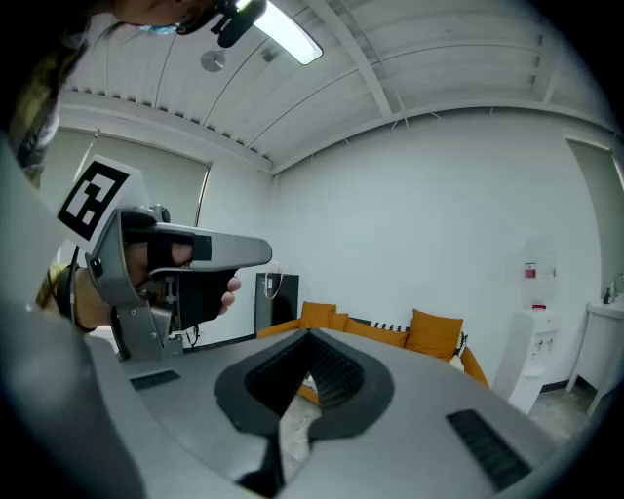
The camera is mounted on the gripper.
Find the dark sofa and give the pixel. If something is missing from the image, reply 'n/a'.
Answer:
n/a
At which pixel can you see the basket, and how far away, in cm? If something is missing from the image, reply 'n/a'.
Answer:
n/a
Depth reading at the sofa at (429, 335)? I need it in cm. Leave out the unit. If something is missing from the image, reply 'n/a'.
Answer:
77
